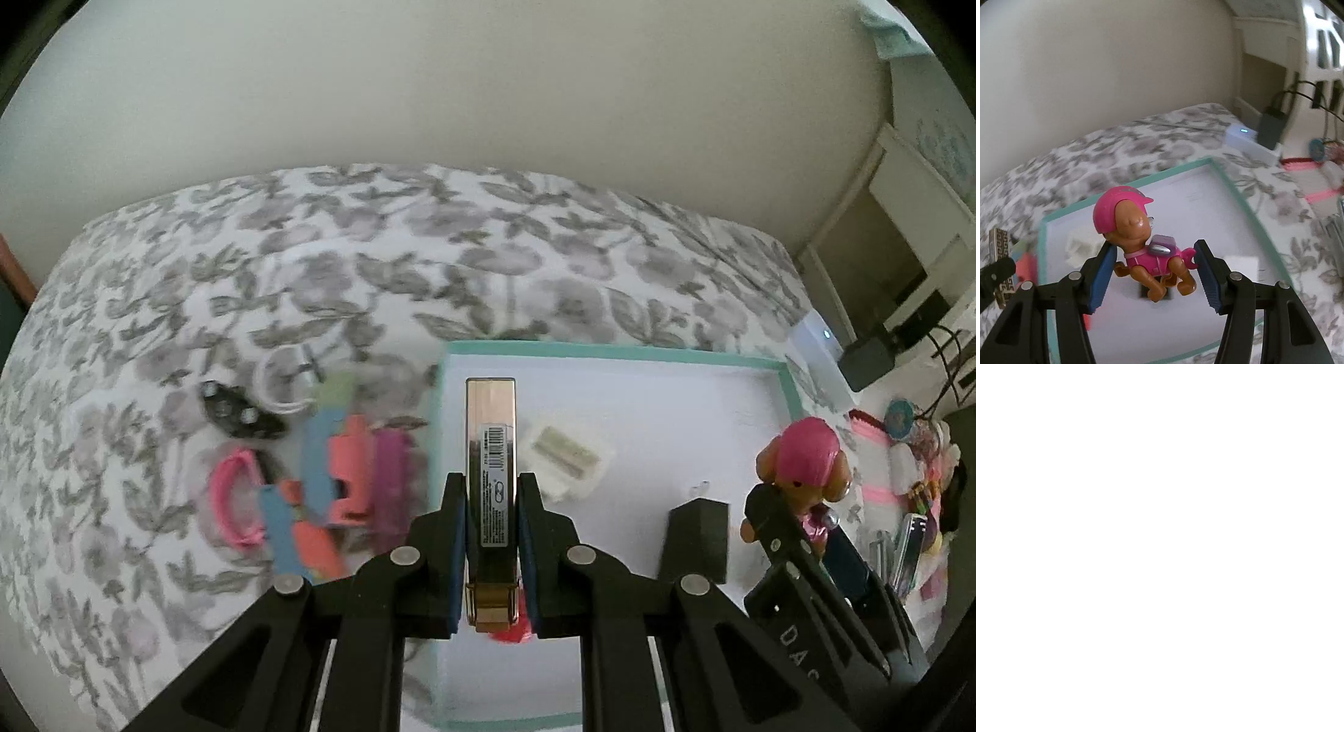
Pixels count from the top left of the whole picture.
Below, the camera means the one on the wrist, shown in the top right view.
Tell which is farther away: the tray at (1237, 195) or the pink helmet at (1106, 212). Looks like the tray.
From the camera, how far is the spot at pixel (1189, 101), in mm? 464 millimeters or so.
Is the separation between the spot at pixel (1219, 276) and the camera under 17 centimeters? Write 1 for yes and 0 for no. 1
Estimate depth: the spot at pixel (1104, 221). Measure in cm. It's about 9.3 centimeters away.
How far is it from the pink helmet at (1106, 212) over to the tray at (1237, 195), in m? The distance is about 0.183 meters.
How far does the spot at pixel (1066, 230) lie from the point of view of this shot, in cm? Roughly 23.5 centimeters from the viewpoint.
